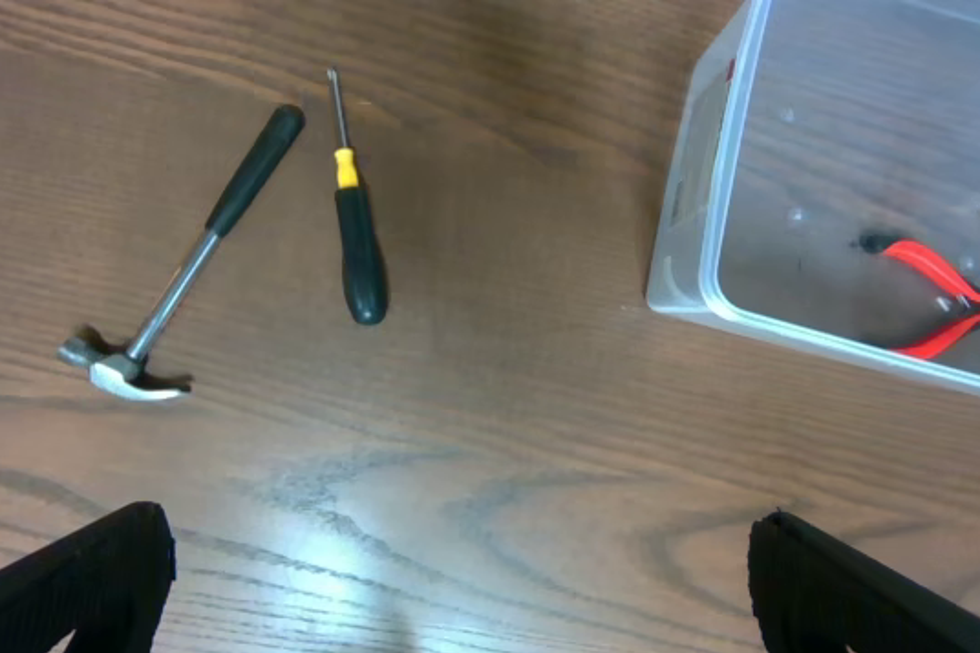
Operator: If a curtain were drawn across the photo starting from the right edge, would the shiny metal shaft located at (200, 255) be hidden before the centre is?
Robot: no
Operator: The black handle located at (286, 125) would fall on which page of a book spread, right or left, if the image is printed mirrored?
Robot: right
Operator: Which way should the camera turn, right or left, for the black handle to leave the frame before whatever is at the centre of the current view does?
Robot: right
